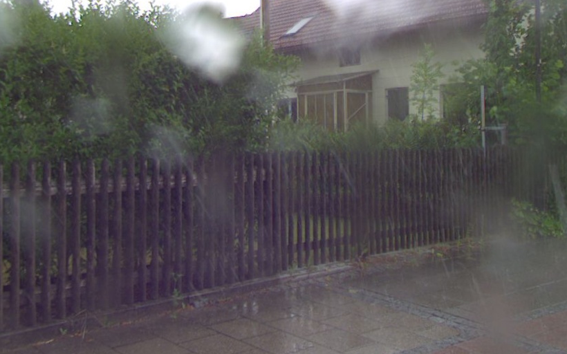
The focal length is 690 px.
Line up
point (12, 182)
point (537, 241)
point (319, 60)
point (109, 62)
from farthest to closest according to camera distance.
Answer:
1. point (319, 60)
2. point (537, 241)
3. point (109, 62)
4. point (12, 182)

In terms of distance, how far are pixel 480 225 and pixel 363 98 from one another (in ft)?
41.7

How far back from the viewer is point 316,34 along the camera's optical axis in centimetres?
2207

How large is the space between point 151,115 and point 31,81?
96 centimetres

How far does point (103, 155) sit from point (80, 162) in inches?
17.2

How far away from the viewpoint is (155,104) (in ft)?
18.1

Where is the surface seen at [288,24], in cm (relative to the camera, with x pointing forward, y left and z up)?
(2471, -16, 533)

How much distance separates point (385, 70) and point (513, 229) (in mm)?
12626

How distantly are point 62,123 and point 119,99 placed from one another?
0.45 m

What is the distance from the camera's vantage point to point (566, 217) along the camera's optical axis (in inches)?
359

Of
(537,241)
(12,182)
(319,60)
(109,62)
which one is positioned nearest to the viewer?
(12,182)

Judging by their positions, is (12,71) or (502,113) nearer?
(12,71)

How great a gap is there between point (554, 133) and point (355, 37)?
11.7 metres

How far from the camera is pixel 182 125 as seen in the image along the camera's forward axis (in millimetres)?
5405

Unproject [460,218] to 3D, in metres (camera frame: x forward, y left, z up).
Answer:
(7.87, -1.92, -0.42)

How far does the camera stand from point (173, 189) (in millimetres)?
5250

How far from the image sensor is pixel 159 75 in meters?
5.13

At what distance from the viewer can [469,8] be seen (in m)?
17.8

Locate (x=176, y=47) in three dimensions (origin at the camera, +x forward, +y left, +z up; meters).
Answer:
(5.29, 0.84, 0.98)

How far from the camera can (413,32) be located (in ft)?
65.0

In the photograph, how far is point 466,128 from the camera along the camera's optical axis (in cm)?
994

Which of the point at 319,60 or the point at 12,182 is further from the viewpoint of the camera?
the point at 319,60
